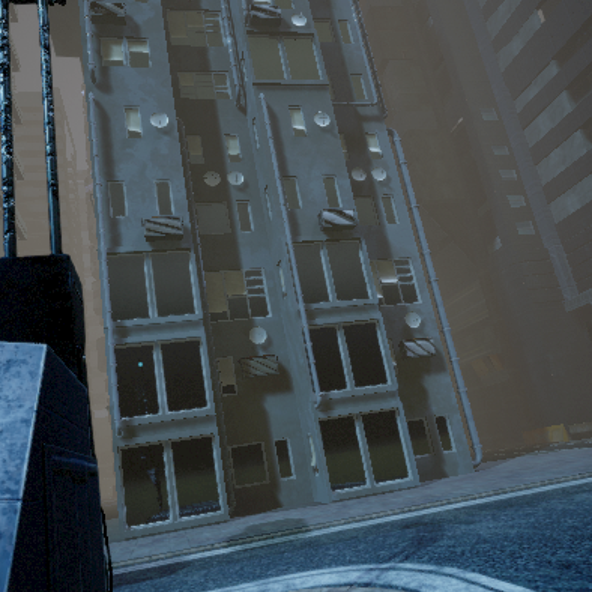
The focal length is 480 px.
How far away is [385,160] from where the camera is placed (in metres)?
21.1

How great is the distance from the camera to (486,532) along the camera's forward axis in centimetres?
711

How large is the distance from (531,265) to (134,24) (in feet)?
86.2

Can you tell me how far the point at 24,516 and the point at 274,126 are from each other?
18.5 m

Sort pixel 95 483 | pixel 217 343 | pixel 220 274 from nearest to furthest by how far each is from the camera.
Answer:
pixel 95 483 → pixel 217 343 → pixel 220 274

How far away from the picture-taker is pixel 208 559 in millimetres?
8010

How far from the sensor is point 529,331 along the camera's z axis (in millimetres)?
31242

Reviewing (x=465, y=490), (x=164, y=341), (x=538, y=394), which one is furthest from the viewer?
(x=538, y=394)

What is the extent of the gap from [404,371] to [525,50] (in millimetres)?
27833

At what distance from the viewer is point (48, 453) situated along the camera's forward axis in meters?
1.40

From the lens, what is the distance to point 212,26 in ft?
70.5

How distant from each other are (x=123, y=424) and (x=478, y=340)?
2828cm

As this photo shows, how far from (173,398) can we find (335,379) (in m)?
5.21

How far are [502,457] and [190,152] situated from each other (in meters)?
19.5

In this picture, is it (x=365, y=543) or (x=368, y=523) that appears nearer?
(x=365, y=543)

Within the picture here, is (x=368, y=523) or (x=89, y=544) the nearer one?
(x=89, y=544)

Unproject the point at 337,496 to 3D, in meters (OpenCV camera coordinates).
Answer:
(1.19, 6.02, 13.96)

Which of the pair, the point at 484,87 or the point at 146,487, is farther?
the point at 484,87

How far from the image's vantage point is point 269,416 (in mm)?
15885

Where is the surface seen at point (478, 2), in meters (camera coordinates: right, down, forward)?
(13.15, -21.31, 39.02)

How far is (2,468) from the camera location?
1155 mm

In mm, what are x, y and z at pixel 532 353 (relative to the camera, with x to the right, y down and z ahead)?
(14532, 3790, 31073)

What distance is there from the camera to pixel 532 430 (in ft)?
101
